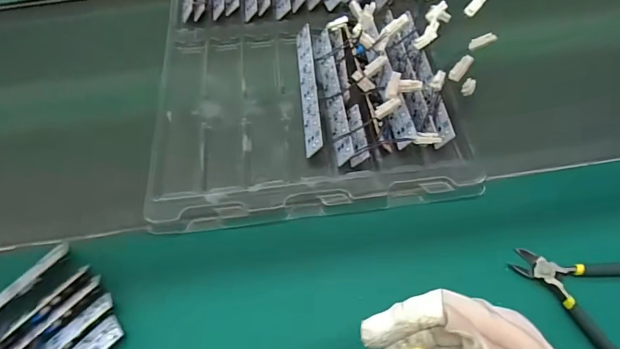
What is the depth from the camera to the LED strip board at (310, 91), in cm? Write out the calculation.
Opposite edges: (304, 27), (315, 154)
Real size parallel to the image plane ≈ 14.2 cm
Size in the image = √((315 - 304)² + (154 - 27)²) = 127 px
Focal length ≈ 380 px
Distance from the camera = focal length · real size / size in the image = 380 · 14.2 / 127 = 42.5 cm
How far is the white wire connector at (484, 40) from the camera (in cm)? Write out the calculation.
Opposite edges: (468, 47), (497, 36)
Real size parallel to the image plane ≈ 3.2 cm
Size in the image = √((497 - 468)² + (47 - 36)²) = 31 px
Distance from the camera = focal length · real size / size in the image = 380 · 3.2 / 31 = 39.2 cm
